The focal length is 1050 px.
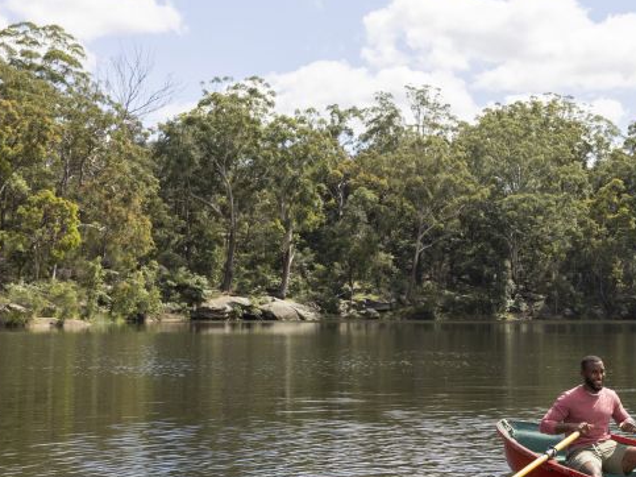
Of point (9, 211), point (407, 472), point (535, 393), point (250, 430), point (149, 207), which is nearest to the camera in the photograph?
point (407, 472)

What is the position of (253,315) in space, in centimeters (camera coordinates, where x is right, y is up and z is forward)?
(-429, -522, 7198)

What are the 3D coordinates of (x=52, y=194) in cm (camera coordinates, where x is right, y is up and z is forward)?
(-1453, 242, 6007)

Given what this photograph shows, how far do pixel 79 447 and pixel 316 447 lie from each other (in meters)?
3.44

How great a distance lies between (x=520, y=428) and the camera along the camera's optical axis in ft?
43.7

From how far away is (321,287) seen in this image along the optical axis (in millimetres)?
80440

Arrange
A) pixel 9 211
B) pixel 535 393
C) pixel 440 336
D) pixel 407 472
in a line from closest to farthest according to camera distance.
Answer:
pixel 407 472 → pixel 535 393 → pixel 440 336 → pixel 9 211

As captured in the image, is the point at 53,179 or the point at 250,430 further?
the point at 53,179

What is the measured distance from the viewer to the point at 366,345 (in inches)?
1643

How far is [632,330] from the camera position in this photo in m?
58.5

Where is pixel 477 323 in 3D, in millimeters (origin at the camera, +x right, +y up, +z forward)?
(10826, -5788, 70658)

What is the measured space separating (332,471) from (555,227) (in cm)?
6740

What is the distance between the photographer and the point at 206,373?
28.2 meters

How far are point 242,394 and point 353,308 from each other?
5707cm

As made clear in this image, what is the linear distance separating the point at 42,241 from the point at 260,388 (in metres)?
40.9

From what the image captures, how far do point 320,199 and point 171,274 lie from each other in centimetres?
1186

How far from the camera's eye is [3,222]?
207 feet

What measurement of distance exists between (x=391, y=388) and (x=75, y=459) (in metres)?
11.0

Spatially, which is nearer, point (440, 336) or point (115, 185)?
point (440, 336)

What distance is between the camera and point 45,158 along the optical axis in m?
64.7

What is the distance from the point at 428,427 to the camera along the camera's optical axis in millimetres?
17560

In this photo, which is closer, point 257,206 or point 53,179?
point 53,179

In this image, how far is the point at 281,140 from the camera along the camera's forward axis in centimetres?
7510
